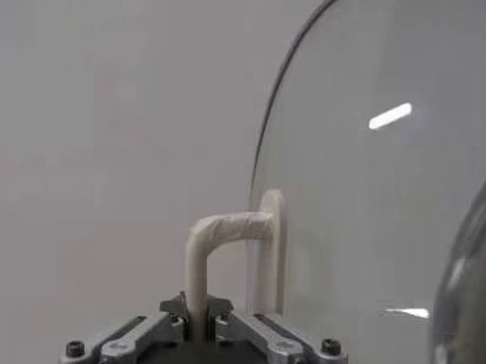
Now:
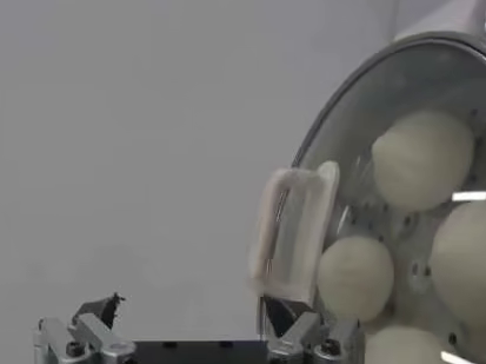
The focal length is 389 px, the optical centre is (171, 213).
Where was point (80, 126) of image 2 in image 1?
[191, 199]
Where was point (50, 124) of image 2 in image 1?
[162, 199]
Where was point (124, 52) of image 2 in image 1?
[232, 122]
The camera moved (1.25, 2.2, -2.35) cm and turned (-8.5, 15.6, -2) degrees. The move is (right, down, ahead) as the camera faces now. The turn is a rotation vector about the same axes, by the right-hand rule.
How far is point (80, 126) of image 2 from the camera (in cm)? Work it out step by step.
In image 1: (191, 199)
Lens distortion: small
Corrected for the turn = (191, 199) rotated by (8.5, -15.6, 2) degrees = (84, 138)
Shift in y = 138 - 126 = 12 px
Pixels from centre = 138 - 213 = -75 px
Depth = (focal length * move down - pixels from centre * move ahead) / shift = (389 * 2.2 - (-75) * (-2.35)) / 12 = (855.8 - 176.25) / 12 = 679.55 / 12 = 56.6 cm
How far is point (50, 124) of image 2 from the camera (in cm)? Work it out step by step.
In image 1: (162, 199)
Lens distortion: small
Corrected for the turn = (162, 199) rotated by (8.5, -15.6, 2) degrees = (53, 136)
Shift in y = 136 - 124 = 12 px
Pixels from centre = 136 - 213 = -77 px
Depth = (focal length * move down - pixels from centre * move ahead) / shift = (389 * 2.2 - (-77) * (-2.35)) / 12 = (855.8 - 180.95) / 12 = 674.85 / 12 = 56.2 cm
